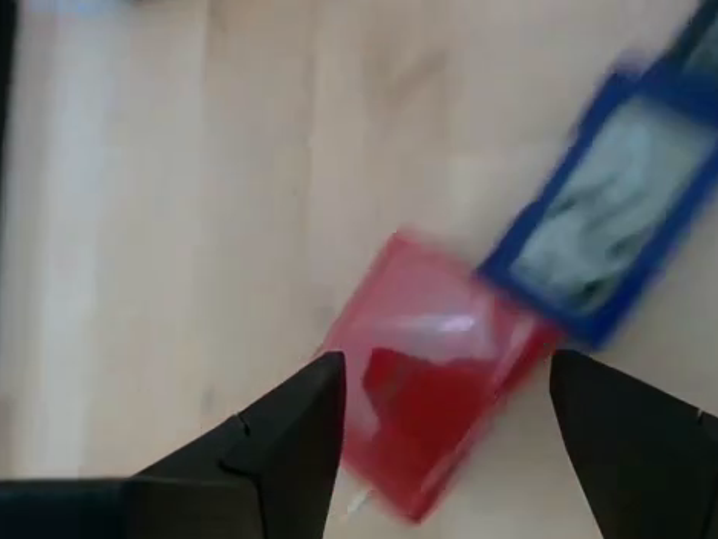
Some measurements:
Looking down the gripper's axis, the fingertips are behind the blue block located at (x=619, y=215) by 18 mm.
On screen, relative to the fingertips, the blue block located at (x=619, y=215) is higher.
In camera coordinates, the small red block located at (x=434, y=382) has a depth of 114 mm.
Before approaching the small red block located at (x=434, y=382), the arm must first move 2 mm left and 5 mm down.
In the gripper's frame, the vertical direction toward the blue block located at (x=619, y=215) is up.
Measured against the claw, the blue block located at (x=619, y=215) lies right.
